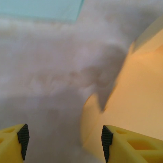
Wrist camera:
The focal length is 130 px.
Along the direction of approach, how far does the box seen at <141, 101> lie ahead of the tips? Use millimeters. 64
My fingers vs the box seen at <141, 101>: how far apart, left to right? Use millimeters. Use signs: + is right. 91
